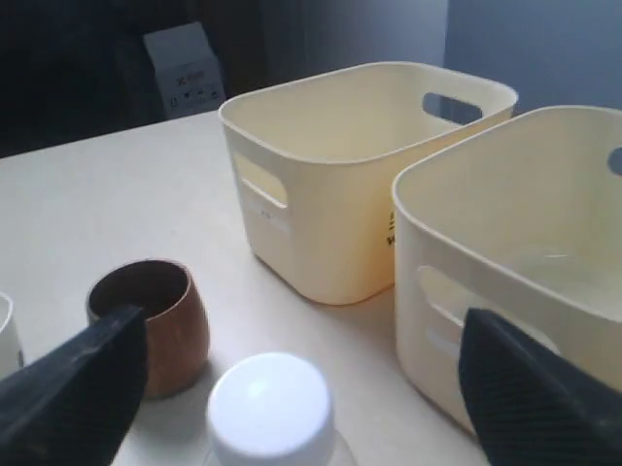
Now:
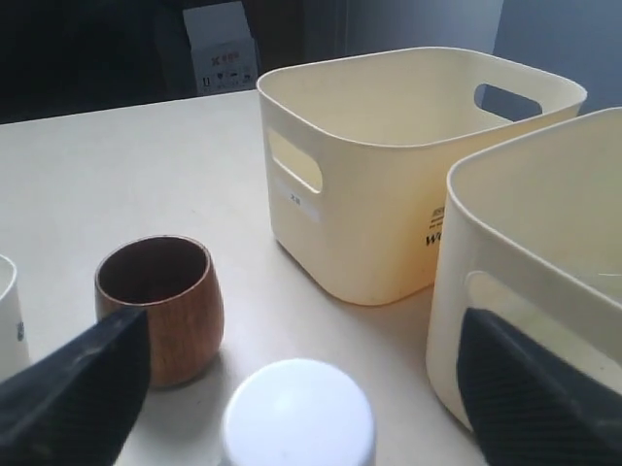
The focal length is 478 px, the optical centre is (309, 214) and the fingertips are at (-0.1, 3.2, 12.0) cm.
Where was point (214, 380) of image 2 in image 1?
[204, 386]
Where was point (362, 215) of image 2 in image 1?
[326, 224]
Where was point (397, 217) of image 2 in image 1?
[358, 224]
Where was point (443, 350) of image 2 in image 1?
[409, 339]
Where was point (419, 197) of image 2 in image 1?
[375, 203]
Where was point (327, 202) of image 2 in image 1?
[293, 215]
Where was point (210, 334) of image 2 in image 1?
[197, 345]
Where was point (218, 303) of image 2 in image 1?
[202, 316]
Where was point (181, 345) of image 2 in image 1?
[170, 357]
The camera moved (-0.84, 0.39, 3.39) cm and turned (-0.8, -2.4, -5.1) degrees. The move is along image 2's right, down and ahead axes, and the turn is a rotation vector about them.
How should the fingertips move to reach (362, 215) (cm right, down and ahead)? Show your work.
Same point in image 1: (326, 224)
Lens distortion: small, but there's too little parallax to triangulate reliably
Estimated depth ≈ 32.2 cm
Right of the camera = (x - centre x) × depth / focal length = (362 - 309) × 32.2 / 478 = 3.6 cm
Down from the camera = (y - centre y) × depth / focal length = (215 - 214) × 32.2 / 478 = 0.1 cm
Offset = (right, down, depth) - fingertips = (3.6, 0.1, 32.2) - (-0.1, 3.2, 12.0) = (3.7, -3.1, 20.2) cm
If I closed now, would that point be between the fingertips? no
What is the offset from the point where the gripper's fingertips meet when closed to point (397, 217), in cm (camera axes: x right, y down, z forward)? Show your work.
Same point in image 1: (358, 224)
Lens distortion: small
Without the rotation = (358, 224) rotated by (0.8, 2.4, 5.1) degrees = (377, 223)
Shift in x = 377 - 397 = -20 px
Pixels from centre = 377 - 309 = 68 px
Depth = (focal length × move right - pixels from centre × move ahead) / shift = (478 × (-0.84) - 68 × 3.39) / (-20) = (-401.52 - 230.52) / (-20) = -632.04 / (-20) = 31.6 cm
Right of the camera = (x - centre x) × depth / focal length = (397 - 309) × 31.6 / 478 = 5.8 cm
Down from the camera = (y - centre y) × depth / focal length = (217 - 214) × 31.6 / 478 = 0.2 cm
Offset = (right, down, depth) - fingertips = (5.8, 0.2, 31.6) - (-0.1, 3.2, 12.0) = (5.9, -3.0, 19.6) cm
If I closed now, would that point be between the fingertips? no
